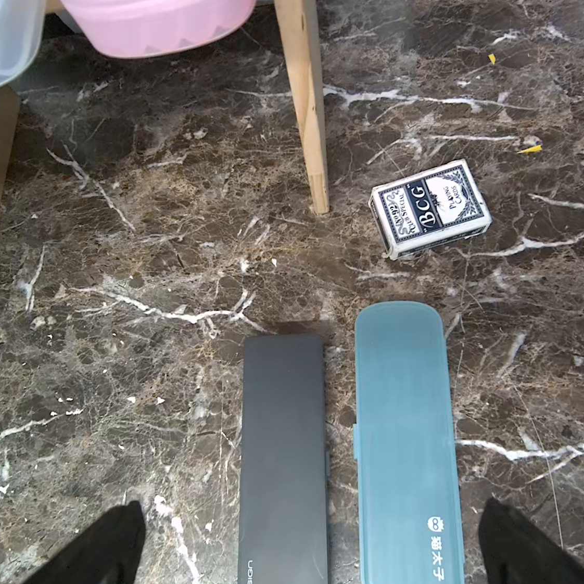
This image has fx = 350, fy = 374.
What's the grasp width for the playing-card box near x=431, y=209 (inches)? 3.7 in
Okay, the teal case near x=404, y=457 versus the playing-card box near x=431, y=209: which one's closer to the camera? The teal case
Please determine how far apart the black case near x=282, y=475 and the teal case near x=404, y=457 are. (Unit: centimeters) 9.6 cm
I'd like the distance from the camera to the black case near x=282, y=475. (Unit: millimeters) 275 mm
